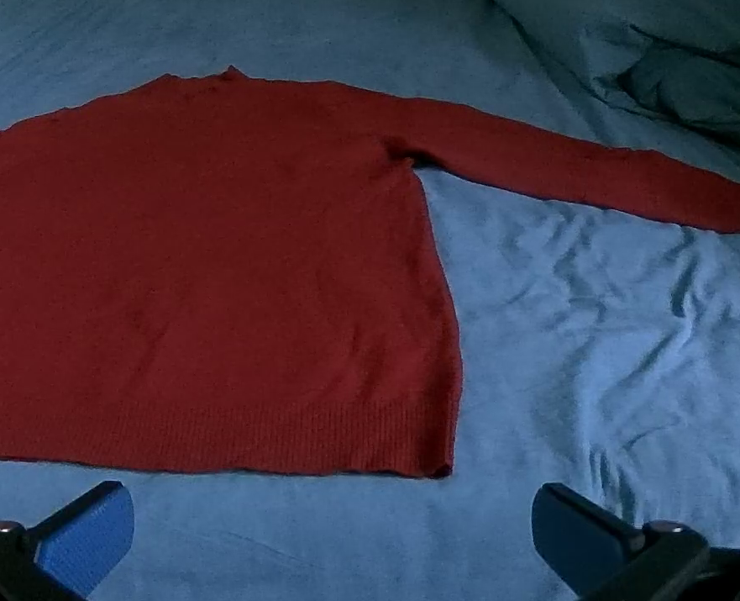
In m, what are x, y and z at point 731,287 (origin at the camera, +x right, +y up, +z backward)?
(0.322, 0.021, -0.493)

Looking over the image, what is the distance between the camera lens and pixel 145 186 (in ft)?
1.907

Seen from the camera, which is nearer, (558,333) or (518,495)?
(518,495)

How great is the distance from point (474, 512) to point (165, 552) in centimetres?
16.7

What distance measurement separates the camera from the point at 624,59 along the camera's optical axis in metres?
0.659

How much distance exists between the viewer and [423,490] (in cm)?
33.5

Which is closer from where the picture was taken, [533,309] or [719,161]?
[533,309]

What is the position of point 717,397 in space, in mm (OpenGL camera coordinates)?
(252, -62, -398)

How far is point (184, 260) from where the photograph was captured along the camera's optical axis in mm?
484

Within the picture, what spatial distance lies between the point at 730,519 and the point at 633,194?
355mm

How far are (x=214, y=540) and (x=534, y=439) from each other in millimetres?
199

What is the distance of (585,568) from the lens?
10.4cm

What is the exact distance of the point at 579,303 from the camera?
0.476 meters

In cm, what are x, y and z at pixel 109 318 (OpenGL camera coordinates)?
(-18.7, -1.0, -42.3)

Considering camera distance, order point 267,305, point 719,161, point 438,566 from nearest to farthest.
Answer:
point 438,566 → point 267,305 → point 719,161

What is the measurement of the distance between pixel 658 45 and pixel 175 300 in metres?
0.610

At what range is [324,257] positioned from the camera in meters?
0.498

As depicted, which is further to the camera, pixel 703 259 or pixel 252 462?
pixel 703 259

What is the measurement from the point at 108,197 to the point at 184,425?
12.20 inches

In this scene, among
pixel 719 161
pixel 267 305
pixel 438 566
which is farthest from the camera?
pixel 719 161

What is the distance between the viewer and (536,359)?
425 mm

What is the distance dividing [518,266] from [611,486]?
0.217 meters

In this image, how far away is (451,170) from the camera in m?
0.614
